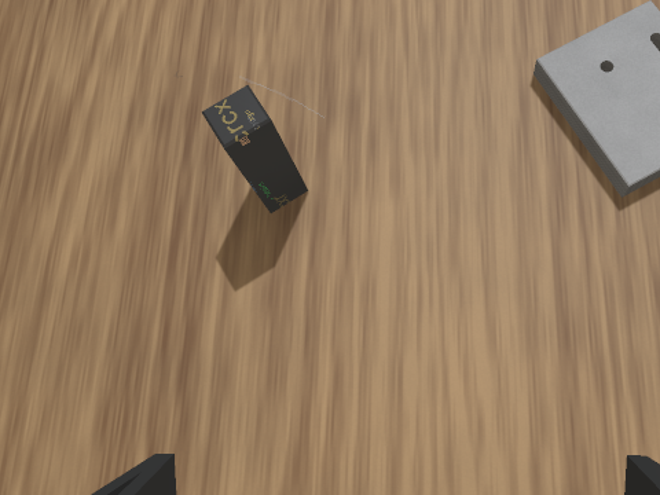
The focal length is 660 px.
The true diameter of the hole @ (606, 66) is 0.5 centimeters.
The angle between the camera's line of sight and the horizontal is 69°.
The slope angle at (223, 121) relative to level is 0°.
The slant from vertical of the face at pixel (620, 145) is 90°.
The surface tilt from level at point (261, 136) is 90°.
